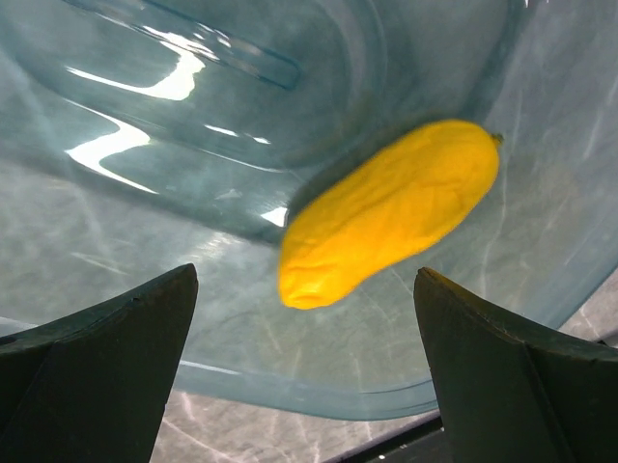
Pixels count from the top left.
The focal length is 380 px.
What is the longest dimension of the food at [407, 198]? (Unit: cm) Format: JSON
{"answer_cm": 11.9}
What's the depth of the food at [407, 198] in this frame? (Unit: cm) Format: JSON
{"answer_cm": 16.3}
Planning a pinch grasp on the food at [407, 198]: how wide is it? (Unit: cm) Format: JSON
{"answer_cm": 4.8}
